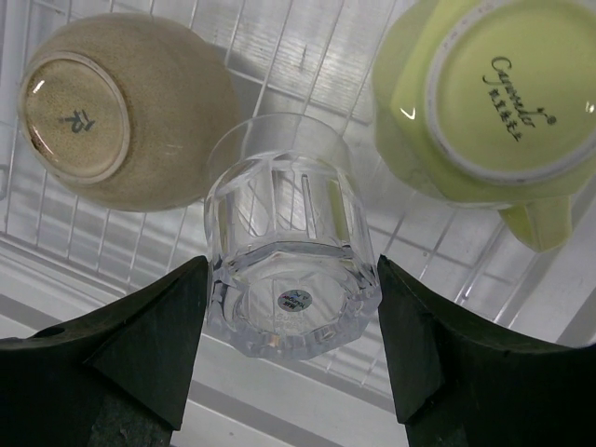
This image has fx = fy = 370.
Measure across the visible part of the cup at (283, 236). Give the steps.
Actual size ≈ 6.5 cm
Opposite edges: (208, 238), (368, 234)
Size in the image = √((368 − 208)² + (238 − 234)²) = 160 px
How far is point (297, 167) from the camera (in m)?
0.14
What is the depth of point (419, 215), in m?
0.26
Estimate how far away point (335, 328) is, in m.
0.14
